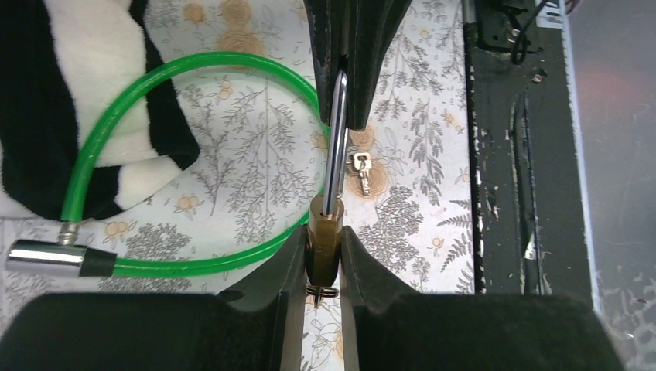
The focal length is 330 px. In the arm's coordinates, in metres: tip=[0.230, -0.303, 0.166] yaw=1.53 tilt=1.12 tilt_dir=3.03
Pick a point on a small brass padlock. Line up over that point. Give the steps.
Small brass padlock: at (326, 232)
Spot straight below the gripper: (324, 230)
Gap right in the image ≈ -0.005 m
Gap up in the image ≈ -0.005 m
Image right, in the arm's axes = (cos(yaw), sin(yaw)) = (cos(1.53), sin(1.53)) = (0.041, 0.999)
Image up, in the arm's axes = (-sin(yaw), cos(yaw)) = (-0.999, 0.041)
Move = gap right · image right + gap up · image up = -0.005 · (0.041, 0.999) + (-0.005) · (-0.999, 0.041) = (0.005, -0.005) m
Goal = tip + move = (0.230, -0.303) + (0.005, -0.005) = (0.235, -0.308) m
Length of the move = √(0.005² + (-0.005)²) = 0.007 m
Lined up to begin with (within 0.02 m)? 0.007 < 0.02, so yes
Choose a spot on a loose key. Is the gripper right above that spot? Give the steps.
Loose key: at (361, 171)
Spot straight below the gripper: (324, 230)
Gap right in the image ≈ 0.054 m
Gap up in the image ≈ 0.074 m
Image right, in the arm's axes = (cos(yaw), sin(yaw)) = (cos(1.53), sin(1.53)) = (0.041, 0.999)
Image up, in the arm's axes = (-sin(yaw), cos(yaw)) = (-0.999, 0.041)
Move = gap right · image right + gap up · image up = 0.054 · (0.041, 0.999) + 0.074 · (-0.999, 0.041) = (-0.072, 0.057) m
Goal = tip + move = (0.230, -0.303) + (-0.072, 0.057) = (0.158, -0.246) m
Length of the move = √((-0.072)² + 0.057²) = 0.092 m
Lined up (within 0.02 m)? 0.092 ≥ 0.02, so no
